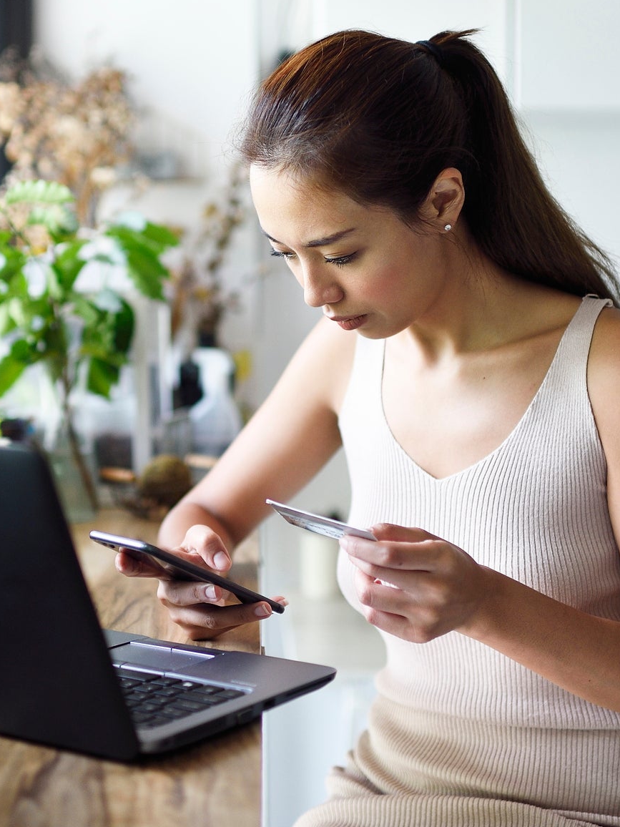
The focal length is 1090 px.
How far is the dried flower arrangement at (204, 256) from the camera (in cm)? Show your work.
Endpoints: (237, 160), (215, 347)
Physical size ≈ 39.0 cm
Size in the image = √((237 - 215)² + (347 - 160)²) = 188 px
Depth = focal length × physical size / size in the image = 1090 × 39.0 / 188 = 226.1 cm
